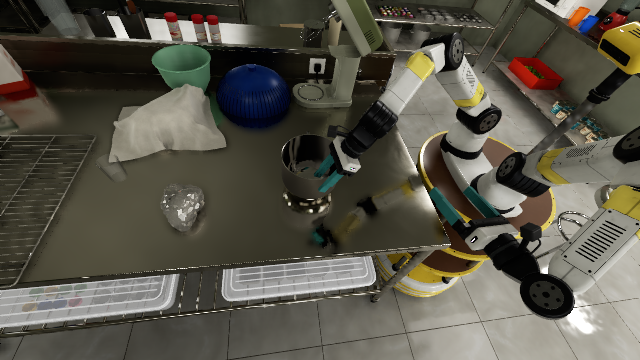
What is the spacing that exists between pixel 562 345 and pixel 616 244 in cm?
176.9

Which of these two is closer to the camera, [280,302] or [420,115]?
[280,302]

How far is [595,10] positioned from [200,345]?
177.05 inches

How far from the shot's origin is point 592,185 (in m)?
2.492

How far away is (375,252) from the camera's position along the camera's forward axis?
0.858 metres

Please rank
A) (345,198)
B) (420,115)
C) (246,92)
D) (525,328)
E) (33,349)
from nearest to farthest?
1. (345,198)
2. (246,92)
3. (33,349)
4. (525,328)
5. (420,115)

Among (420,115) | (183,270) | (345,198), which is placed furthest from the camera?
(420,115)

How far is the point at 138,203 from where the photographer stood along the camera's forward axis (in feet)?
2.817

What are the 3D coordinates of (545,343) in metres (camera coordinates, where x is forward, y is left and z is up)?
(1.579, -1.368, -0.992)

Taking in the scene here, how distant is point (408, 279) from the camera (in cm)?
152.2

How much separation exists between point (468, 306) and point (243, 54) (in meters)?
1.994

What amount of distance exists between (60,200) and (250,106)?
28.25 inches

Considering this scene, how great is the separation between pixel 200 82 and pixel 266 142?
412 mm

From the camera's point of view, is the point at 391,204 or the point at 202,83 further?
the point at 202,83

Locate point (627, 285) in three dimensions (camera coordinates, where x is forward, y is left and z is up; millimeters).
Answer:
(1882, -2223, -763)

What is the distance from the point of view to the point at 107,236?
781 millimetres

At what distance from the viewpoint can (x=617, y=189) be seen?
458 mm

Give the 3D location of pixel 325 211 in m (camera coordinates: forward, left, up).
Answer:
(0.922, -0.019, -0.112)

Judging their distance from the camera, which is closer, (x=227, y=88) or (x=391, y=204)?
(x=391, y=204)

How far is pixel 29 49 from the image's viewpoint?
1.169m

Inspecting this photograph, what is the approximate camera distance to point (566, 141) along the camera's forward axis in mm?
2883

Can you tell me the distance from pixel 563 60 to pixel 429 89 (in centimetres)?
172.1

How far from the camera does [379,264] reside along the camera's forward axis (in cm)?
162.5
